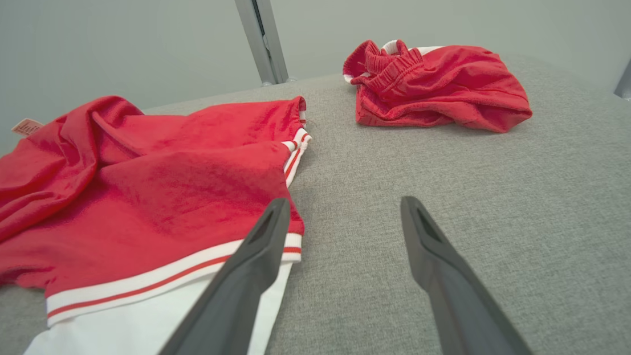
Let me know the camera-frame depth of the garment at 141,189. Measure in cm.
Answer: That's 20.5 cm.
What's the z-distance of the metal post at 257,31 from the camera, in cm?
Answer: I'd estimate 69.4 cm.
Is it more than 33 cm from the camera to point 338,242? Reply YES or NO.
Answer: NO
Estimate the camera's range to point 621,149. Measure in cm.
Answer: About 20.5 cm.
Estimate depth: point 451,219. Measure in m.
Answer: Around 0.181 m.
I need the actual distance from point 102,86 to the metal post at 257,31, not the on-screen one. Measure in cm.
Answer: My estimate is 43.6 cm.
